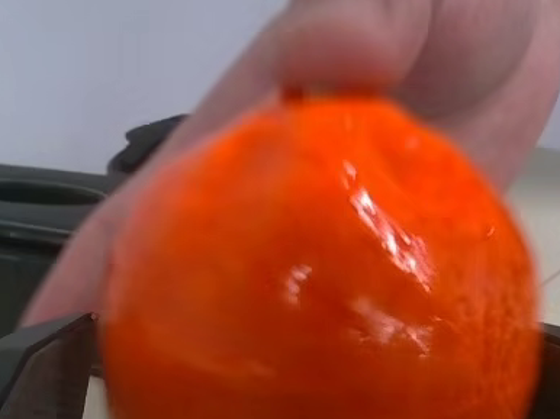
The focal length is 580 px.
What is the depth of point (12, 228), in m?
0.34
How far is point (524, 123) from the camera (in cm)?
15.5
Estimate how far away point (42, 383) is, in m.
0.08
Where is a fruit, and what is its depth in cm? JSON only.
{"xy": [321, 341], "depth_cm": 6.8}
